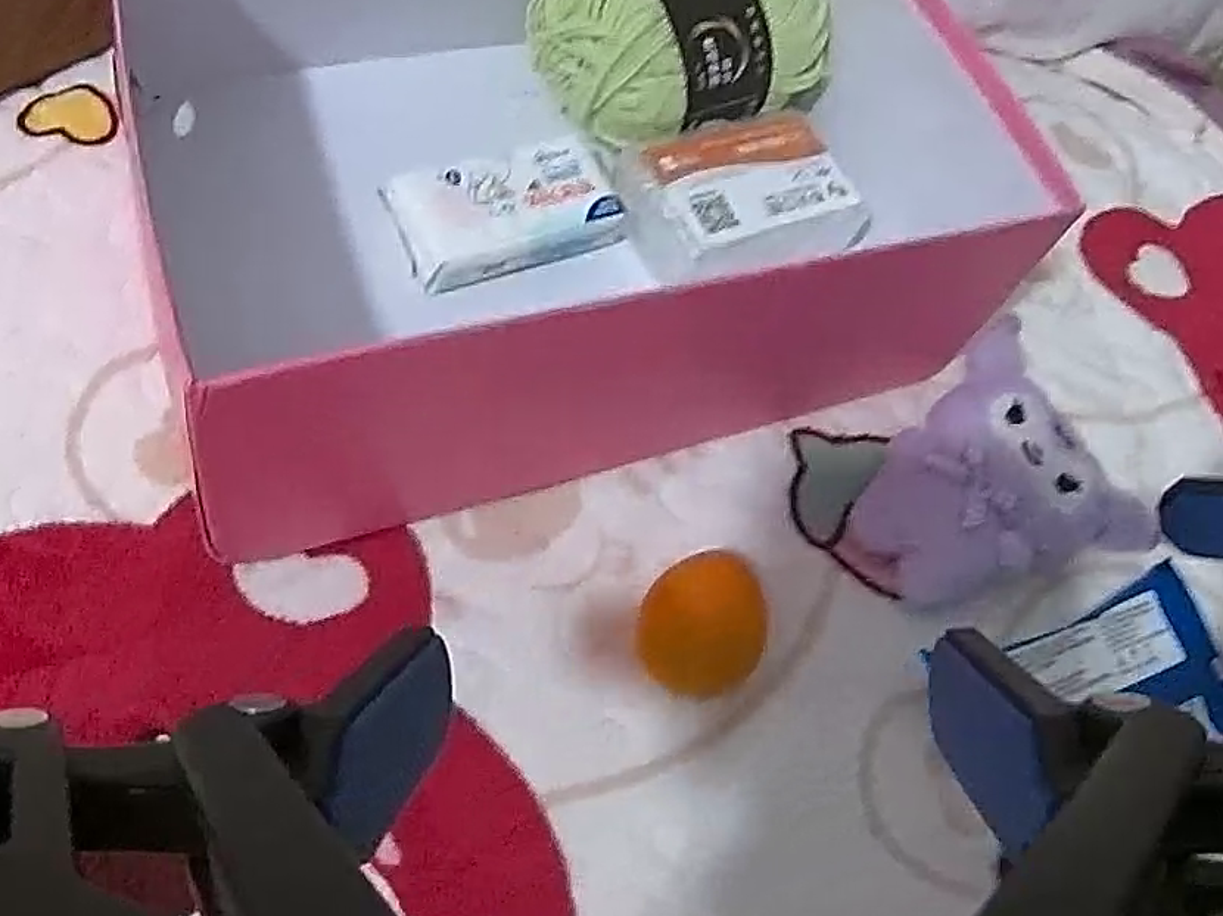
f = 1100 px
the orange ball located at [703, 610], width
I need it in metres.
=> 0.041m
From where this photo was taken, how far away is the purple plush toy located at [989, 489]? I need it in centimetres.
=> 36.1cm
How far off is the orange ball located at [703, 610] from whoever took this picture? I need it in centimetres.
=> 31.7cm
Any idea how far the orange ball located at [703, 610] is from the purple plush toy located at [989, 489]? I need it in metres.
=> 0.112m
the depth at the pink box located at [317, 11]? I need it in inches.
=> 15.3in
